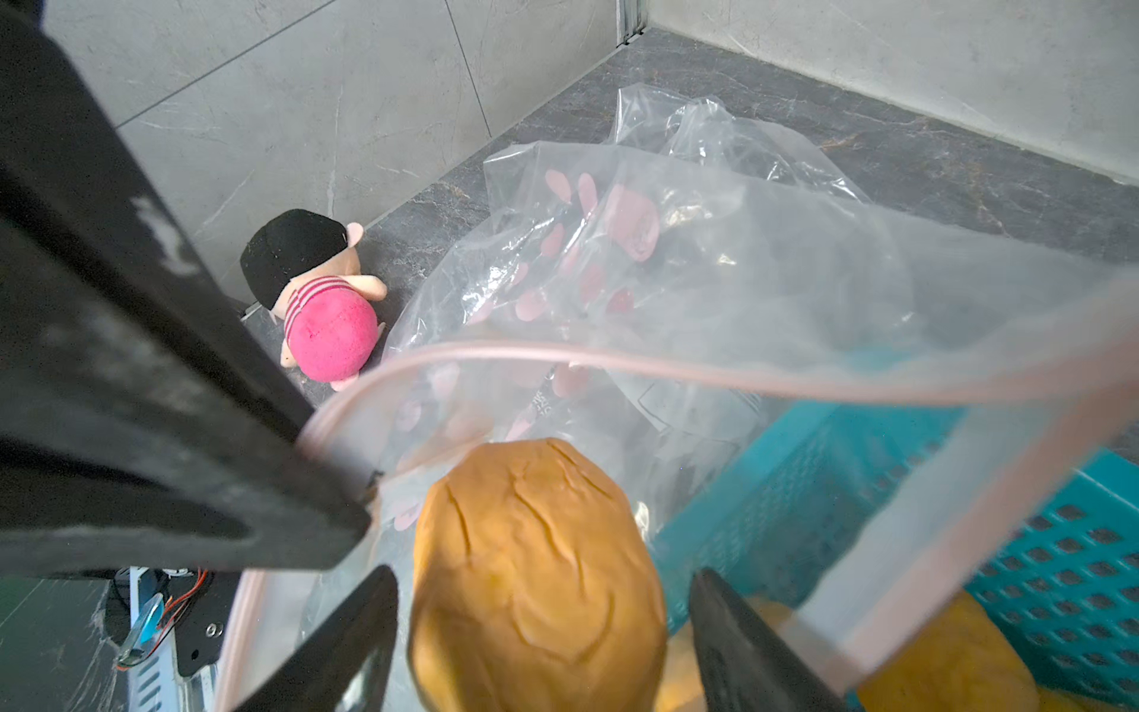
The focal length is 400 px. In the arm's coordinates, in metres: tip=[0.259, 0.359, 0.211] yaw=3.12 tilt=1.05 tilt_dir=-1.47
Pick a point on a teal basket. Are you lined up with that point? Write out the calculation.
Teal basket: at (868, 448)
Spot straight below the gripper: (551, 584)
Gap right in the picture ≈ 0.149 m
Gap up in the picture ≈ 0.070 m
Picture right, in the arm's axes = (cos(yaw), sin(yaw)) = (cos(3.12), sin(3.12)) = (-1.000, 0.022)
Picture up, in the arm's axes = (-sin(yaw), cos(yaw)) = (-0.022, -1.000)
Move = gap right · picture right + gap up · picture up = 0.149 · (-1.000, 0.022) + 0.070 · (-0.022, -1.000) = (-0.151, -0.067) m
Target = tip + move = (0.259, 0.359) + (-0.151, -0.067) = (0.108, 0.292) m
Distance to move = √((-0.151)² + (-0.067)²) = 0.165 m
Lined up (within 0.02 m)? 0.165 ≥ 0.02, so no
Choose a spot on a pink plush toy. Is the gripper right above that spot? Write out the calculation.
Pink plush toy: at (306, 280)
Spot straight below the gripper: (551, 584)
Gap right in the picture ≈ -0.275 m
Gap up in the picture ≈ 0.260 m
Picture right, in the arm's axes = (cos(yaw), sin(yaw)) = (cos(3.12), sin(3.12)) = (-1.000, 0.022)
Picture up, in the arm's axes = (-sin(yaw), cos(yaw)) = (-0.022, -1.000)
Move = gap right · picture right + gap up · picture up = -0.275 · (-1.000, 0.022) + 0.260 · (-0.022, -1.000) = (0.269, -0.266) m
Target = tip + move = (0.259, 0.359) + (0.269, -0.266) = (0.528, 0.093) m
Distance to move = √(0.269² + (-0.266)²) = 0.378 m
Lined up (within 0.02 m)? 0.378 ≥ 0.02, so no
